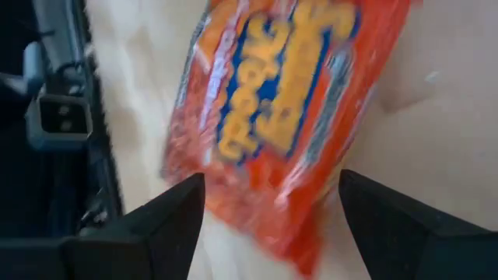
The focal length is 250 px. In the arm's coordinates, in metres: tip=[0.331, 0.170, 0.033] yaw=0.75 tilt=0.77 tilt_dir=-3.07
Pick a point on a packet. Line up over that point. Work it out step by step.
Packet: pixel (288, 117)
Going straight down, the gripper lands at: (279, 181)
Offset right in the image ≈ 0.005 m
Offset up in the image ≈ 0.028 m
Image right, in the arm's axes = (cos(yaw), sin(yaw)) = (cos(0.75), sin(0.75)) = (0.732, 0.682)
Image up, in the arm's axes = (-sin(yaw), cos(yaw)) = (-0.682, 0.732)
Move = offset right * image right + offset up * image up = 0.005 * (0.732, 0.682) + 0.028 * (-0.682, 0.732) = (-0.015, 0.024) m
Goal = tip + move = (0.331, 0.170) + (-0.015, 0.024) = (0.316, 0.194) m
Distance to move = sqrt((-0.015)^2 + 0.024^2) = 0.028 m
Already lined up (within 0.02 m)? 0.028 >= 0.02, so no
